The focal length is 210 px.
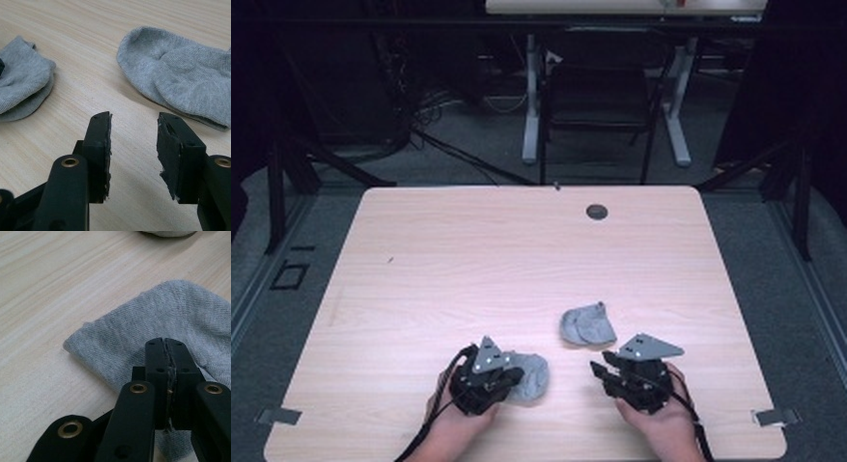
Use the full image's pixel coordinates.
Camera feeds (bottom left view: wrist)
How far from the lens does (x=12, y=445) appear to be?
103 millimetres

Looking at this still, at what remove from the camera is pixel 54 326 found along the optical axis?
5.20 inches

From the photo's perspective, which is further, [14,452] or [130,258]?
[130,258]

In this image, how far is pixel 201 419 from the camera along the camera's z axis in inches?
2.46

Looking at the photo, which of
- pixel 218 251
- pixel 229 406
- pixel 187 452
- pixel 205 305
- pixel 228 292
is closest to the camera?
pixel 229 406

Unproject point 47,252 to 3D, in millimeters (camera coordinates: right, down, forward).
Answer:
(-49, -70, 163)

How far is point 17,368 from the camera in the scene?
0.396ft

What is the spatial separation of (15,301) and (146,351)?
99 millimetres

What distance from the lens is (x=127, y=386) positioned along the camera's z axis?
0.070 metres

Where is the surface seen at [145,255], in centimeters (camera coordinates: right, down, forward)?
(2.3, -7.0, 15.9)

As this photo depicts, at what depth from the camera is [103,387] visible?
103 millimetres

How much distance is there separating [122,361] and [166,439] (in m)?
0.038

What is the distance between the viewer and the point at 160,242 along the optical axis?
0.166 m

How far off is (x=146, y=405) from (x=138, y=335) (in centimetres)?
4.5

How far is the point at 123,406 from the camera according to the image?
0.062 m

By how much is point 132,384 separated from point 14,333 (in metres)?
0.090

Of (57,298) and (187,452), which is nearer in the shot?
(187,452)
